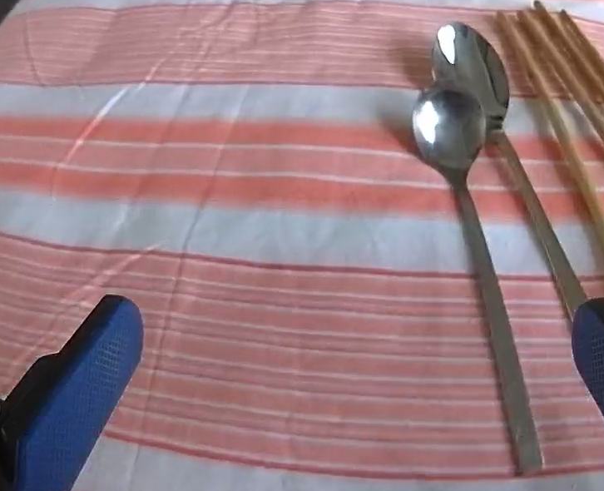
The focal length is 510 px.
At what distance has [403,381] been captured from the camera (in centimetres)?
18.3

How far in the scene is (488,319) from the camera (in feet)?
0.626

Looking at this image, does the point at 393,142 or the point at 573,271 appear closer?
the point at 573,271

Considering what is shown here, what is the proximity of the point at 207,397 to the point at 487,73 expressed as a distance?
0.202m

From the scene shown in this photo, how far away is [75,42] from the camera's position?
1.025 feet

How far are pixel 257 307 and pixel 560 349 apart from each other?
121 millimetres

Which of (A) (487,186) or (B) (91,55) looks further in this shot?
(B) (91,55)

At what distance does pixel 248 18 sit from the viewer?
1.004ft

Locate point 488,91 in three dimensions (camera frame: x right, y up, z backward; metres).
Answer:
(0.094, 0.076, -0.239)

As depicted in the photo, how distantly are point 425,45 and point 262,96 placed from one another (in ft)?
0.334

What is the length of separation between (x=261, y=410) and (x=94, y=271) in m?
0.098

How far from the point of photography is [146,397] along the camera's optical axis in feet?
0.612

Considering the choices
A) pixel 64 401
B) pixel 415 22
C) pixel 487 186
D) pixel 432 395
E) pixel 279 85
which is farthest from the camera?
pixel 415 22

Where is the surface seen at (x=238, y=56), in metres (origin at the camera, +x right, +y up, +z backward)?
(-0.039, 0.110, -0.287)

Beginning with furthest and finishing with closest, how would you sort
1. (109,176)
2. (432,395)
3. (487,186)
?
(109,176) → (487,186) → (432,395)

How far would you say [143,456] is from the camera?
0.174 meters

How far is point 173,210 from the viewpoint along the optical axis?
0.763 feet

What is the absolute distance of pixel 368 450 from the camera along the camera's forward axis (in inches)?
6.70

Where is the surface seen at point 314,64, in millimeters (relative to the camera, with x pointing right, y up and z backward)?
(6, 102, -277)

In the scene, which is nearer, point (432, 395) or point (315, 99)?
point (432, 395)

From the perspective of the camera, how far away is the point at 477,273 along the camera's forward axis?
202 mm

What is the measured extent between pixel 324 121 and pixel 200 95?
7.3 centimetres

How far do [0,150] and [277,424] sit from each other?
0.221 metres
